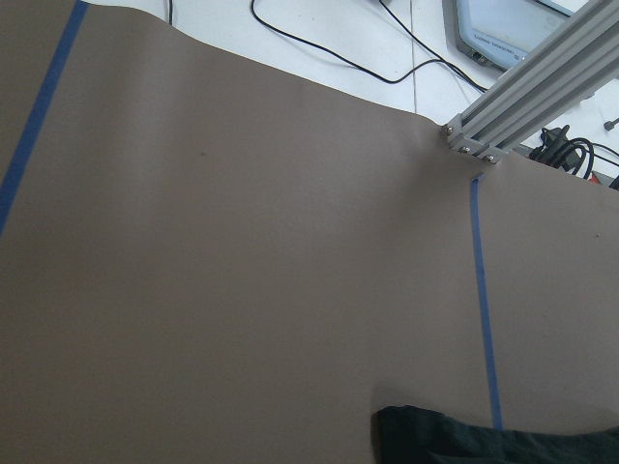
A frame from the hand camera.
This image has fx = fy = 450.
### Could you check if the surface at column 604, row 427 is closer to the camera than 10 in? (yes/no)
No.

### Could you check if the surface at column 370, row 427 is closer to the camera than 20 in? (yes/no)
Yes.

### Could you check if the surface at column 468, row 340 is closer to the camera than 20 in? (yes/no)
Yes.

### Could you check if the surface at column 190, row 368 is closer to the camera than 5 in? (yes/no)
No.

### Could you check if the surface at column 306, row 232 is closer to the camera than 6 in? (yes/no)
No.

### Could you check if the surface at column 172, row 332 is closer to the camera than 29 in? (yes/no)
Yes.

